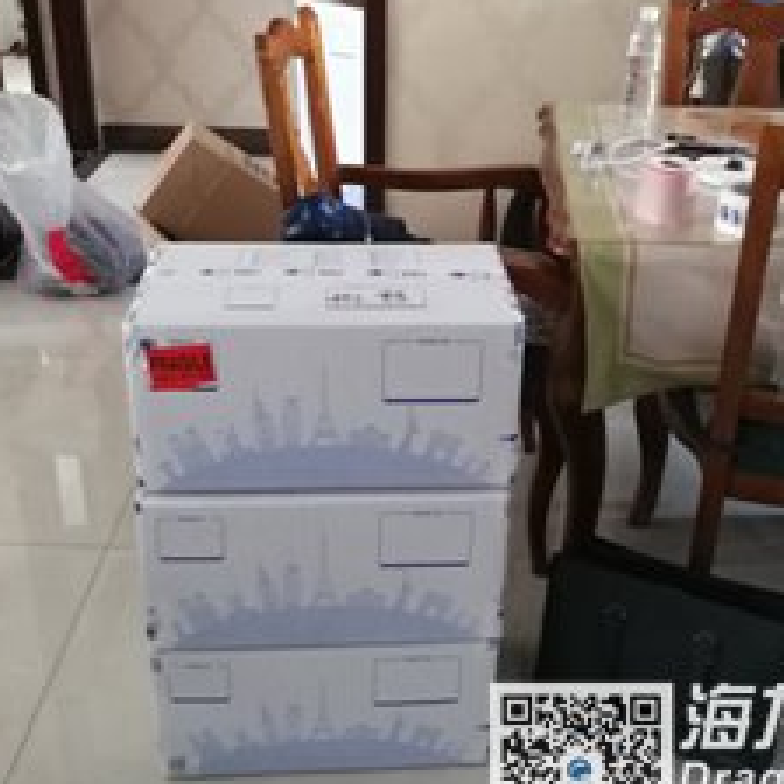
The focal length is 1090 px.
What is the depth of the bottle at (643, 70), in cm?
216.5
